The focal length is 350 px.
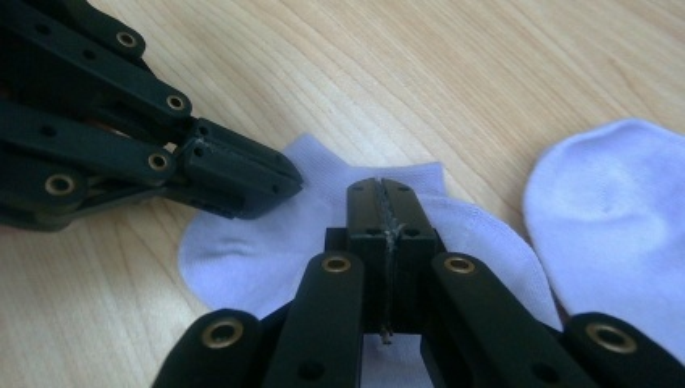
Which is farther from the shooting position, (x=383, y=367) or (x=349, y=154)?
(x=349, y=154)

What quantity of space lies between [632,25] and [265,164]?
205 millimetres

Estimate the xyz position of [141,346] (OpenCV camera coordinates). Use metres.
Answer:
(-0.068, 0.052, 0.118)

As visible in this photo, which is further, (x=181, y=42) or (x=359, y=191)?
(x=181, y=42)

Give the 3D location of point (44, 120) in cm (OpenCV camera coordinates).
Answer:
(-6.7, -1.6, 7.8)

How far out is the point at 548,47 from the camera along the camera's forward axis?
0.576 ft

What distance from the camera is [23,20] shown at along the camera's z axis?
0.083 metres

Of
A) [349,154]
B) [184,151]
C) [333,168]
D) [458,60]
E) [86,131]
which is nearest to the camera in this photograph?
[86,131]

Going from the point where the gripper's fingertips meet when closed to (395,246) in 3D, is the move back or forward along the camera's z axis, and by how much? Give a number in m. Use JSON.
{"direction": "back", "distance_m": 0.035}

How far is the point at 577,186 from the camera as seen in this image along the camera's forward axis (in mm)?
131

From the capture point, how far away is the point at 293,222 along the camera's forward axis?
0.393 ft

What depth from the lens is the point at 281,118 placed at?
156mm

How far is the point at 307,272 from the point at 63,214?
0.188 feet

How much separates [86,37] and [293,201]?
0.075 meters

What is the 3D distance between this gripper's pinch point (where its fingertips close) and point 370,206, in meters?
0.024

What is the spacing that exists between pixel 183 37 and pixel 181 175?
0.106 meters

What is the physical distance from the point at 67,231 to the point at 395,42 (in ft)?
0.539

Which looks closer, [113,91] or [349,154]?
[113,91]

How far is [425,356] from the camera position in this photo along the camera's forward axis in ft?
0.247

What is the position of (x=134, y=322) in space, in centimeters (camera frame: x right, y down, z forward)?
(-7.2, 4.5, 12.1)

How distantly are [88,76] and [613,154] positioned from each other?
175 mm

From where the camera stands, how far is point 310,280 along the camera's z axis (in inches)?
2.62

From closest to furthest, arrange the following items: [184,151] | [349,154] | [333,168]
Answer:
[184,151] < [333,168] < [349,154]

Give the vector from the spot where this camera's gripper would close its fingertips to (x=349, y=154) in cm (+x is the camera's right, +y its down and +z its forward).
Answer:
(-0.6, -2.3, 3.7)

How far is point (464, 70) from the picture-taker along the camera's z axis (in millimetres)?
169

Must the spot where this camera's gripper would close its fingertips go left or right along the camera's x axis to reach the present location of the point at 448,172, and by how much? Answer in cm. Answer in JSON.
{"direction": "right", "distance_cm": 3.6}

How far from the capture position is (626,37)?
0.588ft
